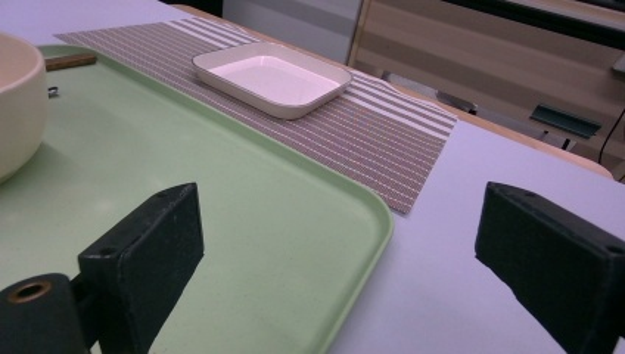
<question>If I'm looking through this camera, how far away is the spot at pixel (605, 90), in mm? Tell me briefly.</question>
<answer>It's about 1103 millimeters away.</answer>
<question>Tell me which of the spot at pixel (565, 334) and the spot at pixel (428, 195) is more distant from the lens. Tell me briefly.</question>
<answer>The spot at pixel (428, 195), by depth.</answer>
<question>Please report the distance between the lens and the spot at pixel (53, 199). [mm] Tell me briefly.</question>
<answer>187 millimeters, roughly.</answer>
